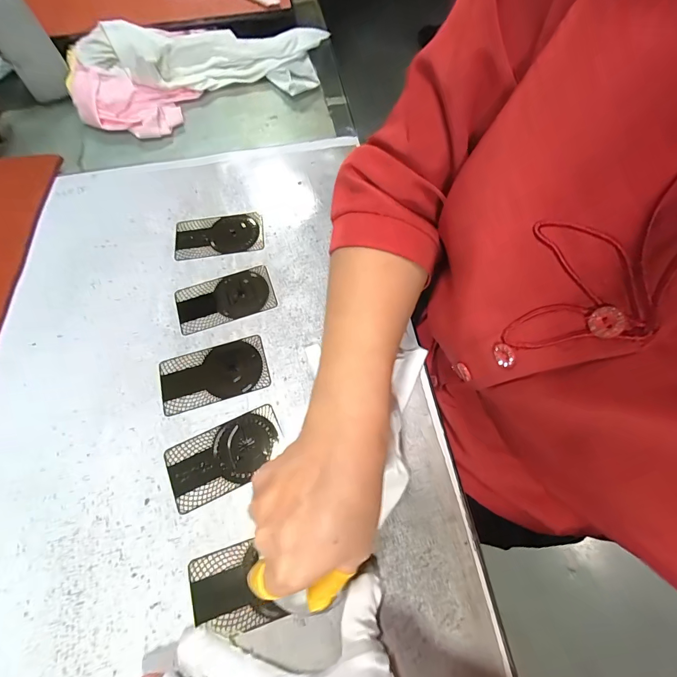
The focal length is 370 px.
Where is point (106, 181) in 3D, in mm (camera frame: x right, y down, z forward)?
(-256, -173, 407)

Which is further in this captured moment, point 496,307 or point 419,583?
point 419,583

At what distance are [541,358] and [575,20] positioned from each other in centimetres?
12.5

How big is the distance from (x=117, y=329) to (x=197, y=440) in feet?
0.428

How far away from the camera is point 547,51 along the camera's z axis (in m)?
0.140

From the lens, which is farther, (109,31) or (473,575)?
(109,31)

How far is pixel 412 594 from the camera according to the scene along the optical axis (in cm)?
23.5

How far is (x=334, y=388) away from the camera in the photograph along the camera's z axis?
0.704 feet

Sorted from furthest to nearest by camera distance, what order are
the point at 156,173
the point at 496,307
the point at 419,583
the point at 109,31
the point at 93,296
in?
the point at 109,31 → the point at 156,173 → the point at 93,296 → the point at 419,583 → the point at 496,307

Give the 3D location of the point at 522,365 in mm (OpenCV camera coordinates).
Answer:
(86, 13, 173)

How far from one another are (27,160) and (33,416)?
1.036 ft

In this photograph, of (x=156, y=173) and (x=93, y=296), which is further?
(x=156, y=173)

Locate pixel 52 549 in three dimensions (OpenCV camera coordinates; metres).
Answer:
(-0.196, 0.144, 0.252)

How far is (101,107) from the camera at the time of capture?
44.3cm

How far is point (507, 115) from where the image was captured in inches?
6.22

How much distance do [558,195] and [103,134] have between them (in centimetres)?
51.5

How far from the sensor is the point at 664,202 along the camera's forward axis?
12.7cm

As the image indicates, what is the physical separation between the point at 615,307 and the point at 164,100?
1.759ft

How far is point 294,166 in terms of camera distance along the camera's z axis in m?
0.405

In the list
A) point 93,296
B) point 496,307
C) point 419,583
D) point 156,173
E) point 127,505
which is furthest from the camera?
point 156,173

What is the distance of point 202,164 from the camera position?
1.361ft

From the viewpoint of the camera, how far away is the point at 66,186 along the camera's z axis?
1.338 ft

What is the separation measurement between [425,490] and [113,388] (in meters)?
0.258
